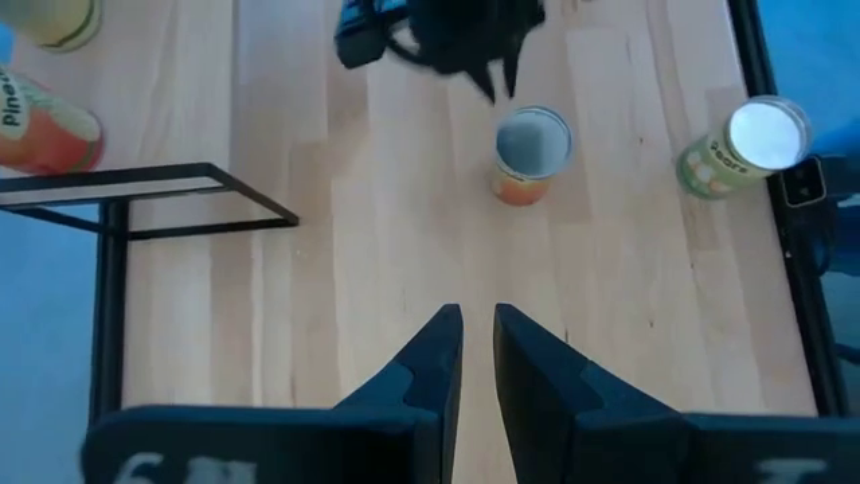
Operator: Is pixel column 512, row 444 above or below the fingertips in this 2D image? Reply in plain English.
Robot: Pixel column 512, row 444 appears below the fingertips in the 2D image.
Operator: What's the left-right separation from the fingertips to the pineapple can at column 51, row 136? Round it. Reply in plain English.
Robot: From here, 29 centimeters to the left.
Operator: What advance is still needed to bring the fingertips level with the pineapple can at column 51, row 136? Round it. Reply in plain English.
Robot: Around 22 centimeters to go.
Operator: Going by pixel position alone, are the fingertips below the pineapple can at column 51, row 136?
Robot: Yes.
